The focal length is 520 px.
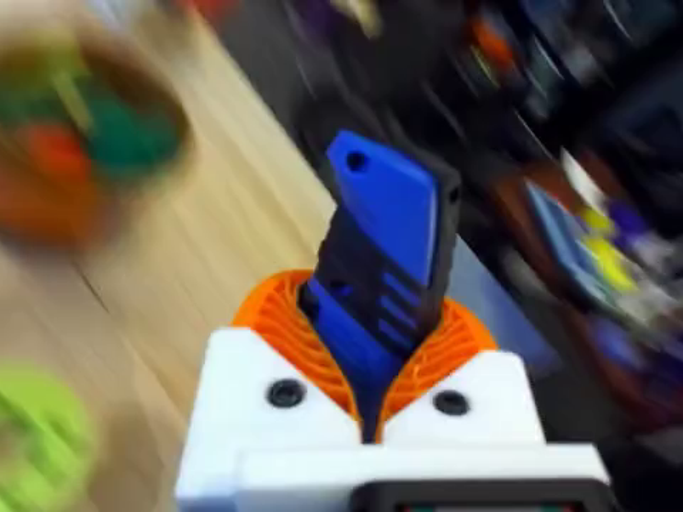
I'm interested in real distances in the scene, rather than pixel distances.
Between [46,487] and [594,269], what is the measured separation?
4.457 feet

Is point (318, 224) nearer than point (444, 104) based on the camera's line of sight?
Yes

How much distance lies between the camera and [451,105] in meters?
2.128

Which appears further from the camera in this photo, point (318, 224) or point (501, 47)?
point (501, 47)

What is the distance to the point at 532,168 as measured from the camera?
60.76 inches

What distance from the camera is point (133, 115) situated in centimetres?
34.6

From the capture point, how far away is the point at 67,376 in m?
0.330

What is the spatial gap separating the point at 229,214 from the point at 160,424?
20.7cm

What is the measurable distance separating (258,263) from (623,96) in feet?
6.762

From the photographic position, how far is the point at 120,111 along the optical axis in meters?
0.343

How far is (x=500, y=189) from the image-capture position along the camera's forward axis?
134.5cm

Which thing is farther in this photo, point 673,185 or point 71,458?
point 673,185

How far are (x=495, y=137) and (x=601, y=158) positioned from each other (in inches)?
17.90

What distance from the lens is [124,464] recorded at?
329 millimetres

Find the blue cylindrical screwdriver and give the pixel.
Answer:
(379, 270)

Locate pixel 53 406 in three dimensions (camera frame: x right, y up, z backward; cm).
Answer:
(-16.2, -8.5, -30.0)

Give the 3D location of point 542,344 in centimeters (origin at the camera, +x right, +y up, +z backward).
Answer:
(59.2, -26.2, -151.6)

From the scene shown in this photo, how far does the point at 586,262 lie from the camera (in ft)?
4.436
